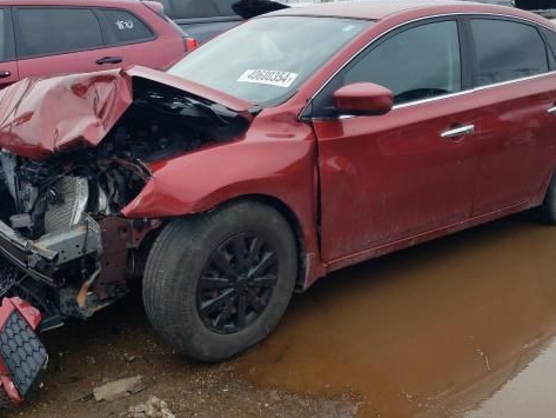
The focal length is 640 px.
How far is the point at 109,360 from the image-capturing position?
3203mm

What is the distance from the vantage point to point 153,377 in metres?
3.06

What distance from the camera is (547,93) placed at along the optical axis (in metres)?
4.25

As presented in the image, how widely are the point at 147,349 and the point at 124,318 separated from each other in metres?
0.38

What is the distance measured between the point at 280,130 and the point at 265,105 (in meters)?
0.18

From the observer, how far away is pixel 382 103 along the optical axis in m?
3.10

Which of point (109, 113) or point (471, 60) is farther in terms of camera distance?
point (471, 60)

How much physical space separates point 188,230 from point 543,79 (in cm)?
279

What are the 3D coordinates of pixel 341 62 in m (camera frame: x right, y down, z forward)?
(0.34, -0.77, 3.35)

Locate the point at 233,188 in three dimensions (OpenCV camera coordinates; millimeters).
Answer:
(-205, -92, 2908)

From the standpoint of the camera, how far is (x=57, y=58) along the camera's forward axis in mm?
5879

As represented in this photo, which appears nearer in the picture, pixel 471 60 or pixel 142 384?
pixel 142 384

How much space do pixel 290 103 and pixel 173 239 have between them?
3.05 feet

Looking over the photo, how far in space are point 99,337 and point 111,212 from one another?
86 centimetres

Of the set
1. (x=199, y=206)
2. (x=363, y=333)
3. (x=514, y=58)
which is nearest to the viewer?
(x=199, y=206)

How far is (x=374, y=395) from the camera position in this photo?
2906mm

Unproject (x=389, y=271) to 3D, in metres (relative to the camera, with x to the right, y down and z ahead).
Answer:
(0.73, 0.40, 4.15)

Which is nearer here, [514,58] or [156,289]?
[156,289]

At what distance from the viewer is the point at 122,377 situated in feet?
10.0

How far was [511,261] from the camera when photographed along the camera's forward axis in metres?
4.30

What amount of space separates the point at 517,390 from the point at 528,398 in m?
0.07

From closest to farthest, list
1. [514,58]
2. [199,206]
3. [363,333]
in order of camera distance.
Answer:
[199,206] < [363,333] < [514,58]

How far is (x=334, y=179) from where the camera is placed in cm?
326
